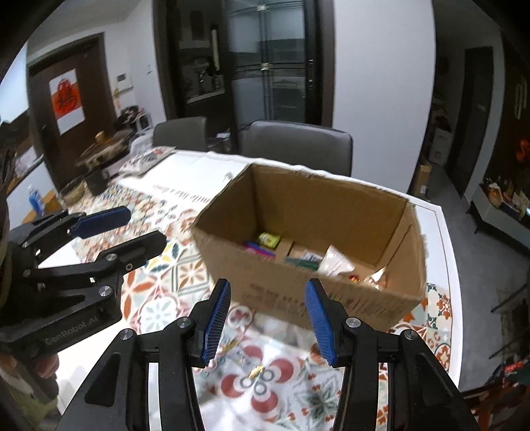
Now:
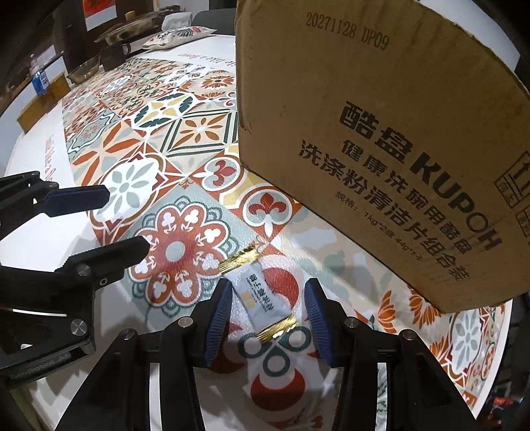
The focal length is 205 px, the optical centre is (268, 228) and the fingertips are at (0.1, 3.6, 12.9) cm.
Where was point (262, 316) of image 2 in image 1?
[247, 367]
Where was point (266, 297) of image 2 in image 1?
[246, 359]
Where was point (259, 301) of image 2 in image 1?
[243, 361]
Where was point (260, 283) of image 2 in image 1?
[242, 354]
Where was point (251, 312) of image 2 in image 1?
[241, 367]
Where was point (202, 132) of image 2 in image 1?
[193, 275]
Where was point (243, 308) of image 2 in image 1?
[238, 366]
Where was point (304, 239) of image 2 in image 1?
[262, 328]
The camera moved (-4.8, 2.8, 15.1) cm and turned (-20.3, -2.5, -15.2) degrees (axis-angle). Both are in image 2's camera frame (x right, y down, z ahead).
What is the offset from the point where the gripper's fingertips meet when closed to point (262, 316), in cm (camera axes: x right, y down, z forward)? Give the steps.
In image 1: (247, 367)
Lens distortion: too large to triangulate
Depth ~ 11.5 cm
Right of the camera ~ -0.3 cm
Down from the camera ~ 5.3 cm
Offset = (right, down, depth) - fingertips = (-0.3, 5.3, 11.5) - (0.1, 3.6, 12.9) = (-0.4, 1.7, -1.4) cm
Would the fingertips close on that exact spot? maybe
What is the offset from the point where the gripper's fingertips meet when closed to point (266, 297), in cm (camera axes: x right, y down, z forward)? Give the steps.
In image 1: (246, 359)
Lens distortion: too large to triangulate
Depth ~ 11.6 cm
Right of the camera ~ -0.1 cm
Down from the camera ~ 4.1 cm
Offset = (right, down, depth) - fingertips = (-0.1, 4.1, 11.6) - (0.1, 3.6, 12.9) = (-0.2, 0.5, -1.3) cm
Would the fingertips close on that exact spot? yes
